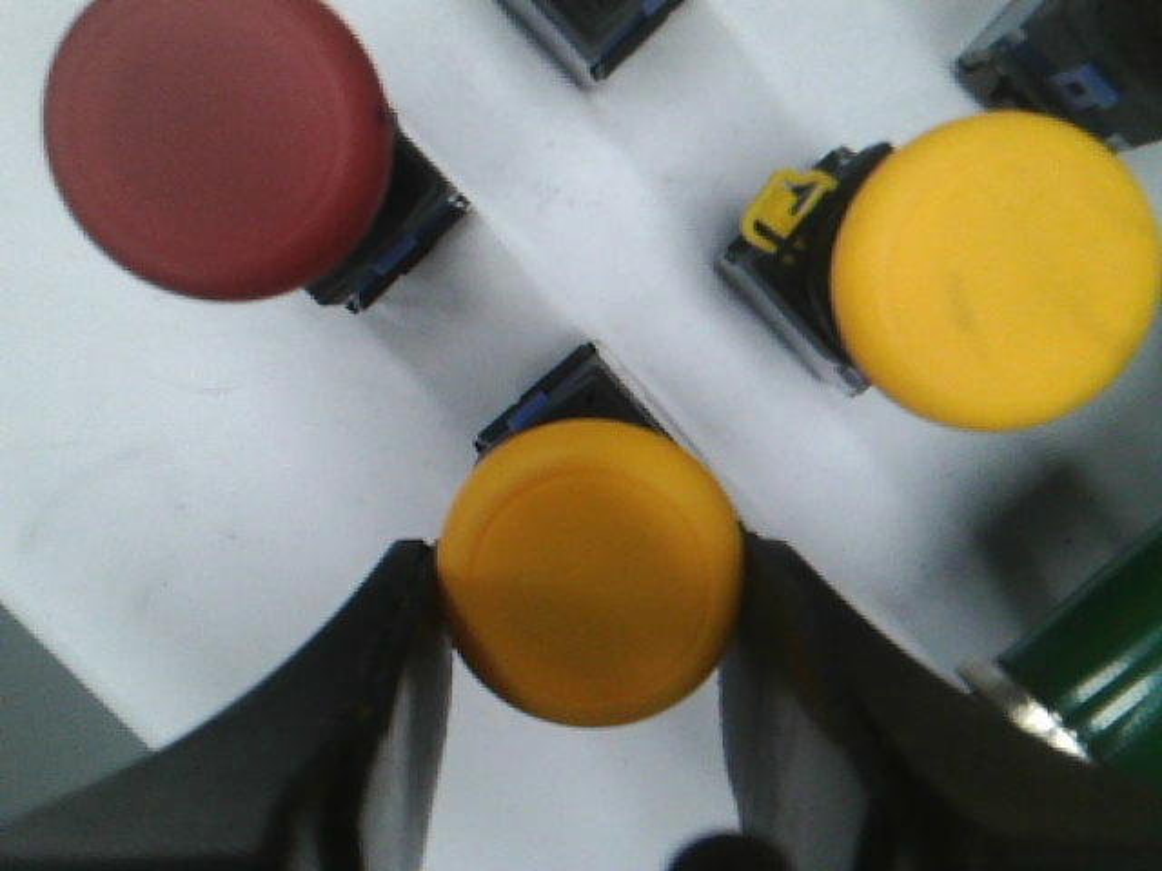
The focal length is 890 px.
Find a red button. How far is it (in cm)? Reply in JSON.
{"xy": [220, 131], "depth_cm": 10.1}
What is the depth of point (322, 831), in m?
0.06
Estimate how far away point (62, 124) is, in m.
0.10
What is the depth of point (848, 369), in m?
0.16
